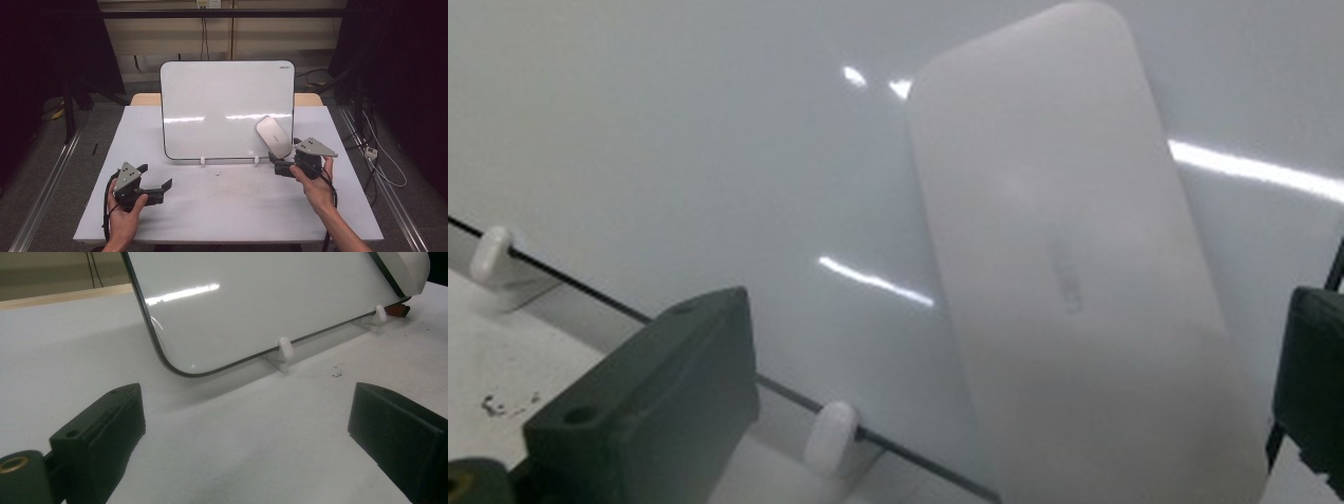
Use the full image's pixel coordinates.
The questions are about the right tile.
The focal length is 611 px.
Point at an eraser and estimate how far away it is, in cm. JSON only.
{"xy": [1084, 275], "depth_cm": 16.2}
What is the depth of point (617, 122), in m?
0.23
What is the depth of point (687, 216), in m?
0.21
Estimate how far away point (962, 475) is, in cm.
17.1
